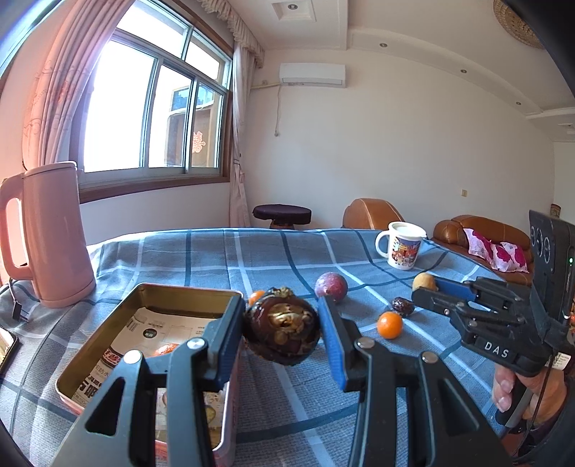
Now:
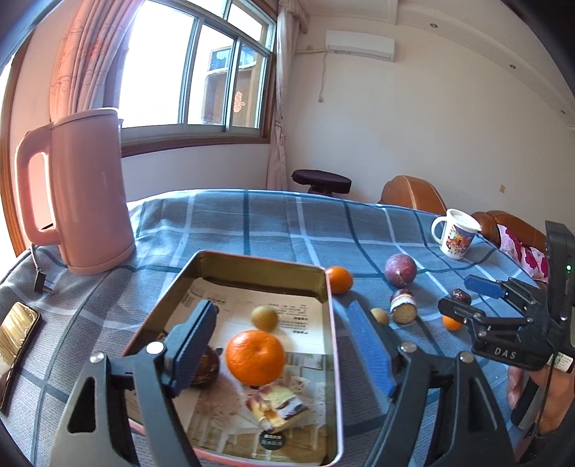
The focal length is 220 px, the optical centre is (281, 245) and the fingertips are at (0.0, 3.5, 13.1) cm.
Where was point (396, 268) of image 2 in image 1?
[323, 286]
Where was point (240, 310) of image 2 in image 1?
[174, 332]
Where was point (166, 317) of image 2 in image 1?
[111, 338]
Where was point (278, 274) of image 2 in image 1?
[207, 301]
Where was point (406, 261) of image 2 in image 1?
[333, 278]
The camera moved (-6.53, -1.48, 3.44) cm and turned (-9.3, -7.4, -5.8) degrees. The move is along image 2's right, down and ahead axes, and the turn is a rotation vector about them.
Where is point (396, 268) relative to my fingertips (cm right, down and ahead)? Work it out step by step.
In image 1: (323, 286)
Lens distortion: too large to triangulate
Depth ≈ 28.8 cm
Right of the camera ≈ 16.8 cm
Down from the camera ≈ 3.3 cm
From the fingertips = (right, down, depth) - fingertips = (16.8, 3.3, 28.8) - (0.0, 3.5, 13.1) = (16.8, -0.2, 15.7) cm
Would the fingertips close on that exact spot? no
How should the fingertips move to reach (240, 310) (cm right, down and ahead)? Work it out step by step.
In image 1: (174, 332)
Lens distortion: too large to triangulate
Depth ≈ 23.3 cm
Right of the camera ≈ -4.5 cm
Down from the camera ≈ 7.1 cm
From the fingertips = (right, down, depth) - fingertips = (-4.5, 7.1, 23.3) - (0.0, 3.5, 13.1) = (-4.5, 3.6, 10.2) cm
Would the fingertips close on that exact spot? no
